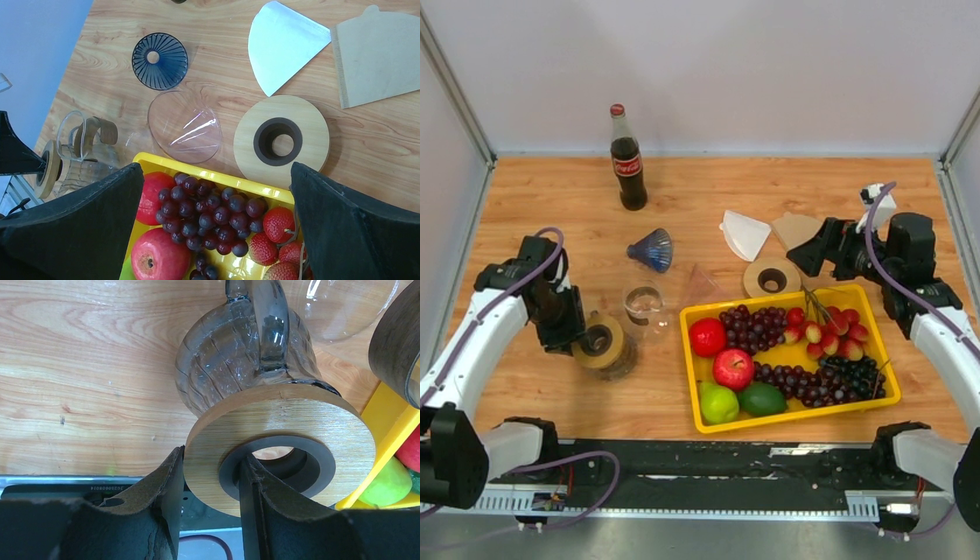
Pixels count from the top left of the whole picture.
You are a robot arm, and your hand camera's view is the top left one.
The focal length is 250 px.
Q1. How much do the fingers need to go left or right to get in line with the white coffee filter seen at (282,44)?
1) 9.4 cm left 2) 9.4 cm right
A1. 2) 9.4 cm right

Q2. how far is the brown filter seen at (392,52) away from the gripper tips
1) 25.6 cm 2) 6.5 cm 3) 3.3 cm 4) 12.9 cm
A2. 1) 25.6 cm

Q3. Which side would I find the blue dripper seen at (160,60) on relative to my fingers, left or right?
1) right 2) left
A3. 2) left

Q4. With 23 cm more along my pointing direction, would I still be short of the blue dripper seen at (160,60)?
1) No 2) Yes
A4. 2) Yes

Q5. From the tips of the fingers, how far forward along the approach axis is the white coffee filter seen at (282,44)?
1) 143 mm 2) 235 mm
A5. 2) 235 mm

